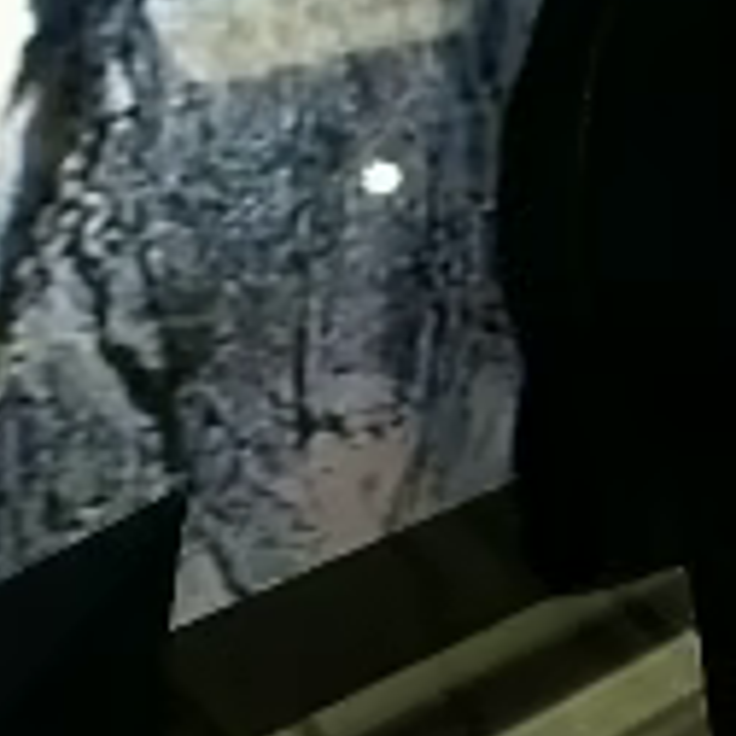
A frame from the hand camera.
**Question:** How far is the point at 32,55 located from the point at 464,67?
a: 0.066 m
b: 0.042 m
c: 0.027 m
**Answer:** a

**Question:** depth from camera for the point at 552,224
a: 0.112 m
b: 0.224 m
c: 0.445 m
d: 0.887 m
**Answer:** b

**Question:** How much extra depth does the point at 546,172 have over the point at 32,55?
a: 0.084 m
b: 0.148 m
c: 0.048 m
**Answer:** c

**Question:** please estimate depth for the point at 505,213
a: 0.125 m
b: 0.396 m
c: 0.222 m
d: 0.070 m
**Answer:** c

**Question:** distance camera the point at 84,189
a: 0.184 m
b: 0.282 m
c: 0.120 m
**Answer:** a

